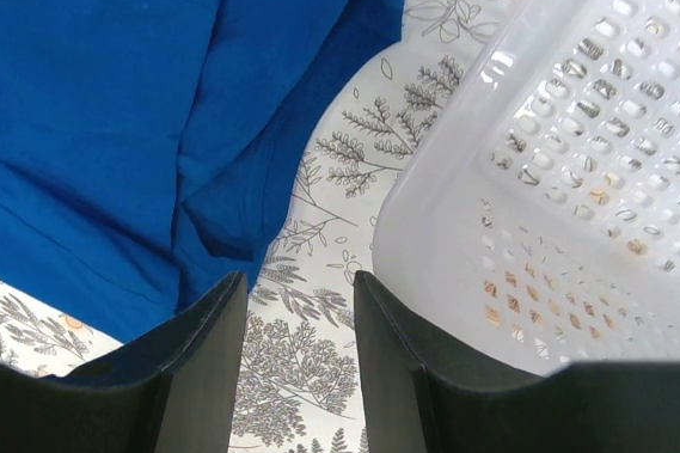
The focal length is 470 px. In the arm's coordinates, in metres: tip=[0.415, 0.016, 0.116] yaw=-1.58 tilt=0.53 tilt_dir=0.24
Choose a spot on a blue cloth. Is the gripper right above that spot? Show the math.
Blue cloth: at (129, 84)
Going straight down, the gripper lands at: (330, 190)
Offset right in the image ≈ -0.096 m
Offset up in the image ≈ 0.054 m
Image right, in the arm's axes = (cos(yaw), sin(yaw)) = (cos(-1.58), sin(-1.58)) = (-0.009, -1.000)
Image up, in the arm's axes = (-sin(yaw), cos(yaw)) = (1.000, -0.009)
Move = offset right × image right + offset up × image up = -0.096 × (-0.009, -1.000) + 0.054 × (1.000, -0.009) = (0.055, 0.096) m
New position = tip + move = (0.415, 0.016) + (0.055, 0.096) = (0.470, 0.112) m
Distance to move = √(0.055² + 0.096²) = 0.111 m
Lined up (within 0.02 m)? 0.111 ≥ 0.02, so no
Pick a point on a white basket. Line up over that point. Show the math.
White basket: at (531, 233)
Going straight down, the gripper lands at: (330, 190)
Offset right in the image ≈ 0.094 m
Offset up in the image ≈ -0.009 m
Image right, in the arm's axes = (cos(yaw), sin(yaw)) = (cos(-1.58), sin(-1.58)) = (-0.009, -1.000)
Image up, in the arm's axes = (-sin(yaw), cos(yaw)) = (1.000, -0.009)
Move = offset right × image right + offset up × image up = 0.094 × (-0.009, -1.000) + (-0.009) × (1.000, -0.009) = (-0.010, -0.094) m
New position = tip + move = (0.415, 0.016) + (-0.010, -0.094) = (0.405, -0.078) m
Distance to move = √((-0.010)² + (-0.094)²) = 0.095 m
Lined up before moving (within 0.02 m)? 0.095 ≥ 0.02, so no
